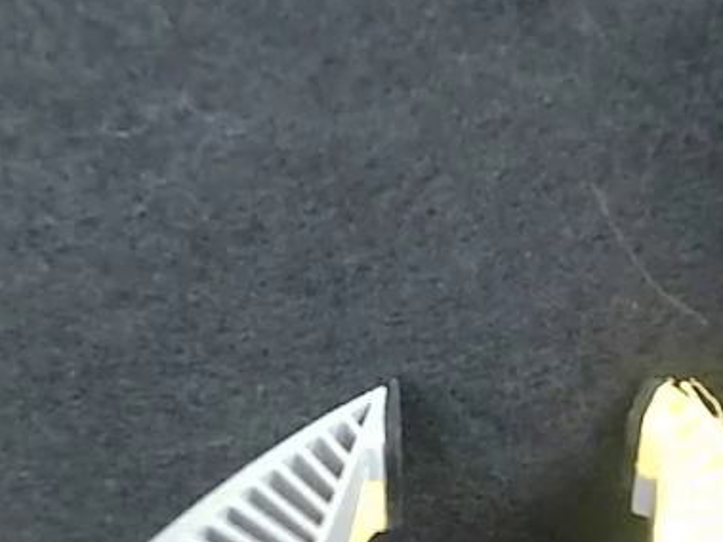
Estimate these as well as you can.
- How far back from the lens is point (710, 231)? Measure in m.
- about 0.131 m
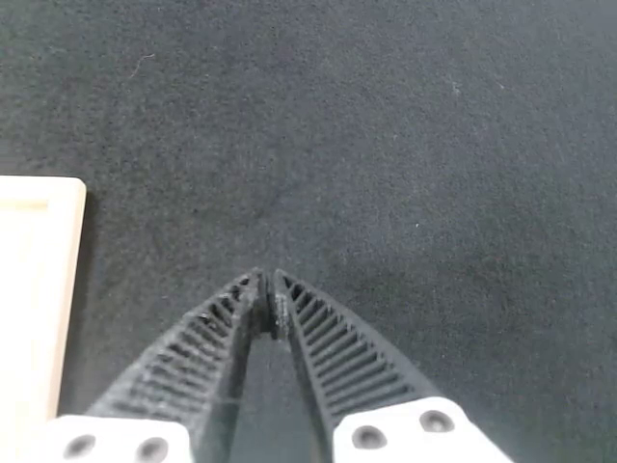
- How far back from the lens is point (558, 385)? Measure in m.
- about 0.183 m
